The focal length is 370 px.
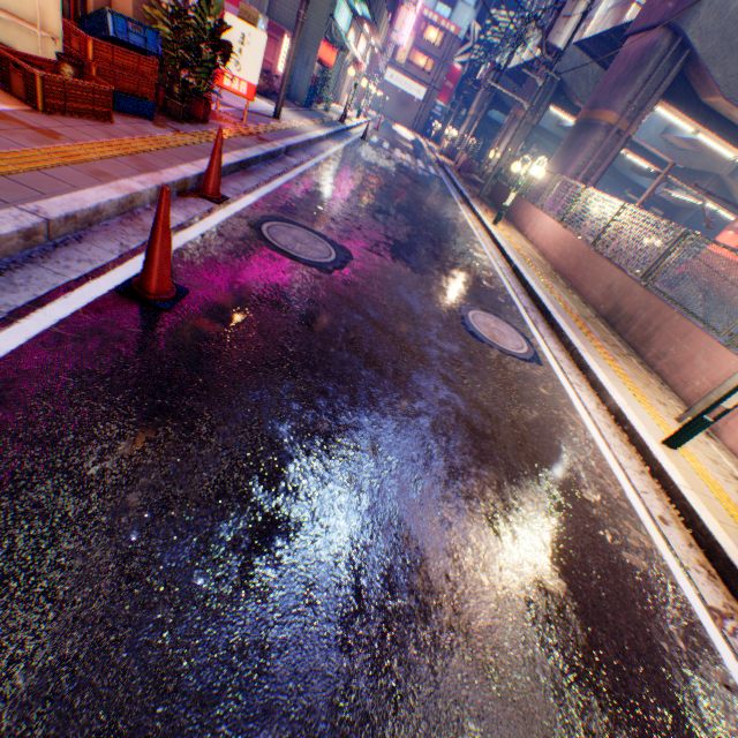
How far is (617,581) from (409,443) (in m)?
1.83

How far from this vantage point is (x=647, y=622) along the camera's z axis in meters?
2.57

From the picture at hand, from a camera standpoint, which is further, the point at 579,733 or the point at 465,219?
the point at 465,219

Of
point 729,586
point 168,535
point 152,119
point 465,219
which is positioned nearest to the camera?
point 168,535

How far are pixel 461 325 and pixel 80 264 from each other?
4325mm

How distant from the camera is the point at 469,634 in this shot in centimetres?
198

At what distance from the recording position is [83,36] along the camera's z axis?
4605 mm

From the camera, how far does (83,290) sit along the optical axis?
2695 mm

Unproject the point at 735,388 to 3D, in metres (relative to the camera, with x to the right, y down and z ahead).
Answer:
(3.97, 0.21, 4.00)

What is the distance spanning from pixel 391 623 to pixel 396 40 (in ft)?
141

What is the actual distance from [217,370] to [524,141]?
32.9 metres

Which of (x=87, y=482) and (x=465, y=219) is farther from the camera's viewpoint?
(x=465, y=219)

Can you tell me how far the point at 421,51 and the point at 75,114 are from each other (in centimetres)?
6218

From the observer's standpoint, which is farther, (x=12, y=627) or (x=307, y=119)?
(x=307, y=119)

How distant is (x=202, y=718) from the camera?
1.34m

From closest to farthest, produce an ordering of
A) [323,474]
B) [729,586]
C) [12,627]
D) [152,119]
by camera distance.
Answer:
[12,627]
[323,474]
[729,586]
[152,119]

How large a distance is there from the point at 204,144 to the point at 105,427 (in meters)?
5.67

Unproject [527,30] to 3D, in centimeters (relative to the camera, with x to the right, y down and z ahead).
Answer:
(655, -1399, 1525)

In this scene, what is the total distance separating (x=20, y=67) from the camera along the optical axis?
13.4 feet

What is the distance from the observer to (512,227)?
1516cm

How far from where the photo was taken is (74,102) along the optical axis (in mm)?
4391

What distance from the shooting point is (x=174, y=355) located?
259cm

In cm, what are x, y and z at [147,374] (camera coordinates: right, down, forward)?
(-143, 3, 237)
